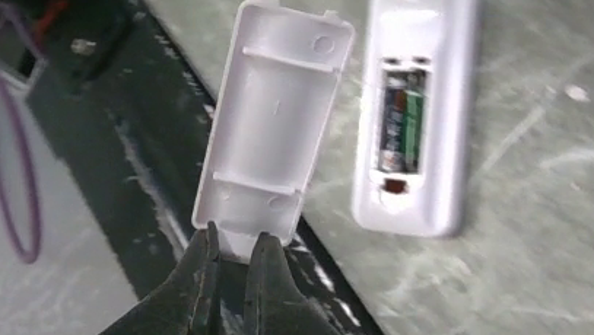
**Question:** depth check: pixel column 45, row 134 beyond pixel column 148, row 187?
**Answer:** yep

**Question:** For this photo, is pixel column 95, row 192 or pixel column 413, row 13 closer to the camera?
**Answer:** pixel column 413, row 13

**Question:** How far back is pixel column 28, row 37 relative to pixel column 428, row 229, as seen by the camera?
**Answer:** 18.8 cm

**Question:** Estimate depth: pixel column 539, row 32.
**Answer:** 27.1 cm

